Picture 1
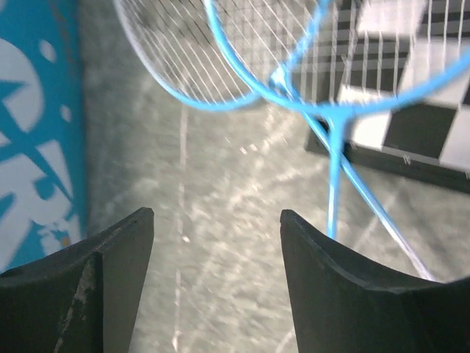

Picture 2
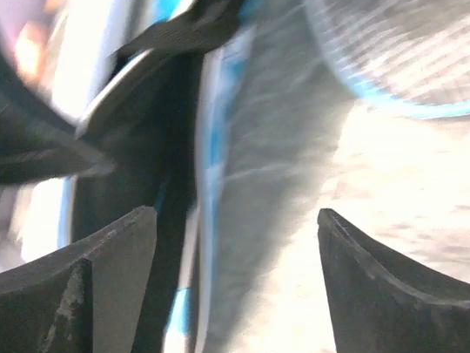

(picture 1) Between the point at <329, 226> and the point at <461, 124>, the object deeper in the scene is the point at <329, 226>.
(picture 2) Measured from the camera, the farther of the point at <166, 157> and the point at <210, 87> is the point at <166, 157>.
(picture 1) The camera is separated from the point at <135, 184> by 37.0 centimeters.
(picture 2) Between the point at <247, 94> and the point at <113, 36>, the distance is 20.4 centimeters.
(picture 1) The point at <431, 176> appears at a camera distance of 20.9 centimeters.
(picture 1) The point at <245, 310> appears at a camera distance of 32.4 centimeters.
